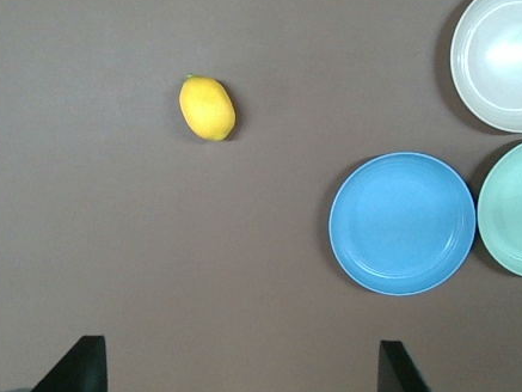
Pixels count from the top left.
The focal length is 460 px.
Q: Which way in the onboard image, up or down, gets the tool pointing at the lemon near (x=203, y=98)?
A: up
Q: Advance the TCP 0.7 m along its approach direction: would it remain short of the lemon near (x=203, y=98)? Yes or no?
A: no
Q: In which direction and by how much should the end effector translate sideways to align with the lemon near (x=203, y=98)? [m] Just the number. Use signs: + is right.
A: -0.075
